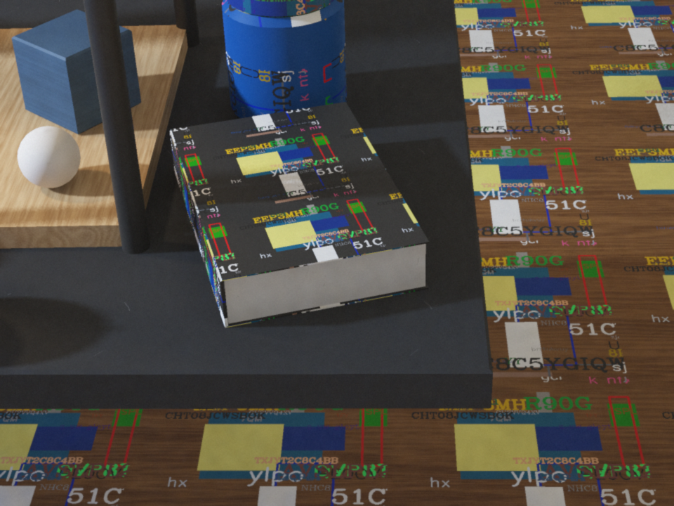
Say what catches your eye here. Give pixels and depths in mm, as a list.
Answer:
- ball (48, 157): 823 mm
- book (295, 213): 781 mm

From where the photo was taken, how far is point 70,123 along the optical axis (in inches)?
35.71

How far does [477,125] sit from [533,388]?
744mm

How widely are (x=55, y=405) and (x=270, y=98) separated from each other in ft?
0.972

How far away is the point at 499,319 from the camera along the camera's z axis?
6.139ft

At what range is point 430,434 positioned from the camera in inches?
65.88

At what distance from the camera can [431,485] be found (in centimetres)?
159.6

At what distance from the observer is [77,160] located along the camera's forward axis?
839 mm

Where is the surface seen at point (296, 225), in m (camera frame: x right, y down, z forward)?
(-0.025, -0.017, 0.770)

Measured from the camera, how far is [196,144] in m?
0.856

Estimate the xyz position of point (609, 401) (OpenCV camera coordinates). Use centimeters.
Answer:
(37.2, 20.3, 171.5)

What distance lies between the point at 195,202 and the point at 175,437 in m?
0.940

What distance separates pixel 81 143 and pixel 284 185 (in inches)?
7.02

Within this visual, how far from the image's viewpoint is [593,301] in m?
1.901

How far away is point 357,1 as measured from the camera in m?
1.128

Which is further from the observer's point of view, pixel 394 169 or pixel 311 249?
pixel 394 169

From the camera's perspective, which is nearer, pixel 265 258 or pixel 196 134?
pixel 265 258

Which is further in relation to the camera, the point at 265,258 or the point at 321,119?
the point at 321,119
